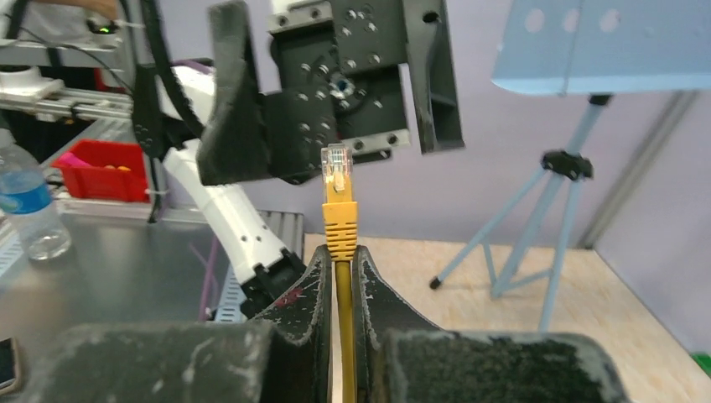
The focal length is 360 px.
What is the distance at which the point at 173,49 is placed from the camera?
0.611 m

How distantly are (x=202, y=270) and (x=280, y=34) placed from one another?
1.745ft

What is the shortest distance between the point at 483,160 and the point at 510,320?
324 mm

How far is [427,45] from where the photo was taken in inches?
6.34

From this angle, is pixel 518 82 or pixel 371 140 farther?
pixel 518 82

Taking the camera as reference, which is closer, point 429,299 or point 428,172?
point 429,299

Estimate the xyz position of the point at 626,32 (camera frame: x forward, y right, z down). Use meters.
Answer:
(0.378, 0.286, -0.181)

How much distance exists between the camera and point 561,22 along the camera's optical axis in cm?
35.1

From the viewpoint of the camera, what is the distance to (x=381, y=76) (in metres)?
0.207

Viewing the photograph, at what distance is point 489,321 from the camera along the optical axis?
2.122ft

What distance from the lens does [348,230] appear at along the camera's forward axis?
134mm

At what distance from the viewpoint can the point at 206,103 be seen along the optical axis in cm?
38.8

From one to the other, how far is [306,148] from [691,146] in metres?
0.855

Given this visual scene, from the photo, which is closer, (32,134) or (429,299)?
(429,299)

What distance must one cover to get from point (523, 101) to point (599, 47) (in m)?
0.327

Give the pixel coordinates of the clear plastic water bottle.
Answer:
(27, 206)

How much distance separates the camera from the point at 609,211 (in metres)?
0.854

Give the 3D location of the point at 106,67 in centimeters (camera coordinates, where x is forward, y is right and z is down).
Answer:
(57.6, -40.0, -21.9)
